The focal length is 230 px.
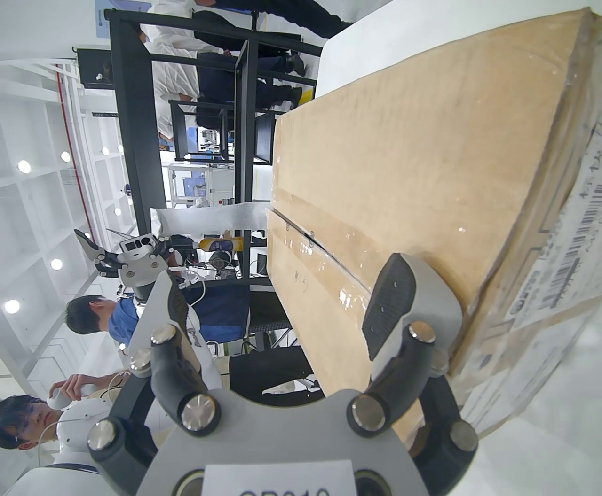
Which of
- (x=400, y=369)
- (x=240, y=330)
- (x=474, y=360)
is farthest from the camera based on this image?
(x=240, y=330)

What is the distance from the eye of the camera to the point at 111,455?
52mm

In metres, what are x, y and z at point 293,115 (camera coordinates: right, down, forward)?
(-0.002, -0.137, 0.234)

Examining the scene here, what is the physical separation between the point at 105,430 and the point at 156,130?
1014 millimetres

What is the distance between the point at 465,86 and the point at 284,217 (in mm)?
216

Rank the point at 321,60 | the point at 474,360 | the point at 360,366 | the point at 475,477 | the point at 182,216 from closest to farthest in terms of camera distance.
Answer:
1. the point at 474,360
2. the point at 360,366
3. the point at 475,477
4. the point at 182,216
5. the point at 321,60

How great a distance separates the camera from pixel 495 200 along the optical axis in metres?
0.07

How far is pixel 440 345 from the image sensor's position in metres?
0.08

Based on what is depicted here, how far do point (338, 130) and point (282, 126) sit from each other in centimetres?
13.9

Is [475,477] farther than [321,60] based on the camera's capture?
No

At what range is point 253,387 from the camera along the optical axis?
0.77 metres

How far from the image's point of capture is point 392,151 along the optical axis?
0.11m

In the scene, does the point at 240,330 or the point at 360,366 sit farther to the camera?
the point at 240,330

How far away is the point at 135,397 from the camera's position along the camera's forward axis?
6.8 cm

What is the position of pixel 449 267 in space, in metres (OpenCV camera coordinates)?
(0.064, 0.009, 0.091)

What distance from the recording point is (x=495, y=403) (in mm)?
130

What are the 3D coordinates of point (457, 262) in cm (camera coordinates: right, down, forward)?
(6.5, 0.7, 8.8)

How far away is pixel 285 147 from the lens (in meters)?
0.26

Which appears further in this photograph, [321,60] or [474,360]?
[321,60]

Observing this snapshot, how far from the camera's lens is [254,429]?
5.1cm

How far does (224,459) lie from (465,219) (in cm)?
10.5

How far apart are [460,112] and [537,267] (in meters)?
0.06

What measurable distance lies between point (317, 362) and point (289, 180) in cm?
19.1
